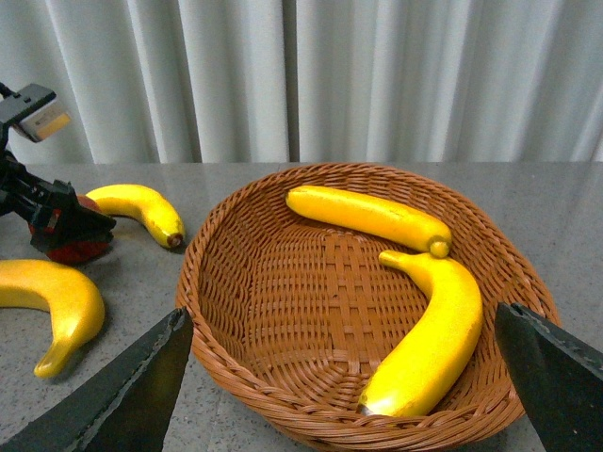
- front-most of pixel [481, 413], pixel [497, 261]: Pixel [481, 413].
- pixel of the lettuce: Lettuce not found.
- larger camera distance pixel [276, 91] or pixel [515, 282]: Pixel [276, 91].
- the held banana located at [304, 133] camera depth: Not in view.
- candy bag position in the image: Not in the image.
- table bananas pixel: [141, 206]
